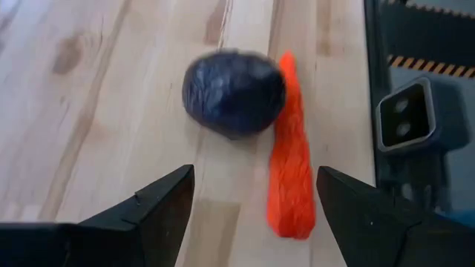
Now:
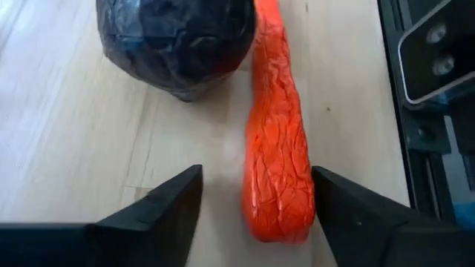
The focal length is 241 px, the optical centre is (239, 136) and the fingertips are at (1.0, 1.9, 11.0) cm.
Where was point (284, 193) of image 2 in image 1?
[297, 208]
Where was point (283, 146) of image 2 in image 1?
[297, 178]
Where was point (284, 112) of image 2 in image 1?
[299, 155]
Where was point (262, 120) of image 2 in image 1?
[284, 159]
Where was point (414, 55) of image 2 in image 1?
[387, 117]
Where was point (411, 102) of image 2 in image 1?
[384, 148]
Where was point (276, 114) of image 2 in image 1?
[293, 156]
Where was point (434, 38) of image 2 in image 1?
[400, 108]
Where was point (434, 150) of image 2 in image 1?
[397, 180]
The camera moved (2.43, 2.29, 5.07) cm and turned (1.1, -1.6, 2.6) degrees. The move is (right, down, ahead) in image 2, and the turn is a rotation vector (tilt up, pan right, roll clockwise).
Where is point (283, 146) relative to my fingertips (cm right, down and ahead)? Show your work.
Same point in image 1: (297, 178)
Lens distortion: small
With the camera's turn undone = (297, 178) rotated by (-1.1, 1.6, -2.6) degrees = (306, 180)
Disparity in y = 180 - 146 = 34 px
Pixels from centre = 180 - 136 = 44 px
Depth = (focal length × move down - pixels from centre × move ahead) / disparity = (241 × 2.29 - 44 × 5.07) / 34 = (551.89 - 223.08) / 34 = 328.81 / 34 = 9.7 cm
Right of the camera = (x - centre x) × depth / focal length = (283 - 239) × 9.7 / 241 = 1.8 cm
Down from the camera = (y - centre y) × depth / focal length = (146 - 136) × 9.7 / 241 = 0.4 cm
From the fingertips = (right, down, depth) - fingertips = (1.8, 0.4, 9.7) - (1.0, 1.9, 11.0) = (0.8, -1.5, -1.3) cm
Is that point where the fingertips would close? no
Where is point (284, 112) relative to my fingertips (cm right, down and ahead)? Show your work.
Same point in image 1: (299, 155)
Lens distortion: small
With the camera's turn undone = (299, 155) rotated by (-1.1, 1.6, -2.6) degrees = (307, 157)
Disparity in y = 157 - 112 = 45 px
Pixels from centre = 157 - 136 = 21 px
Depth = (focal length × move down - pixels from centre × move ahead) / disparity = (241 × 2.29 - 21 × 5.07) / 45 = (551.89 - 106.47) / 45 = 445.42 / 45 = 9.9 cm
Right of the camera = (x - centre x) × depth / focal length = (284 - 239) × 9.9 / 241 = 1.8 cm
Down from the camera = (y - centre y) × depth / focal length = (112 - 136) × 9.9 / 241 = -1.0 cm
From the fingertips = (right, down, depth) - fingertips = (1.8, -1.0, 9.9) - (1.0, 1.9, 11.0) = (0.8, -2.9, -1.1) cm
Is that point where the fingertips would close? no
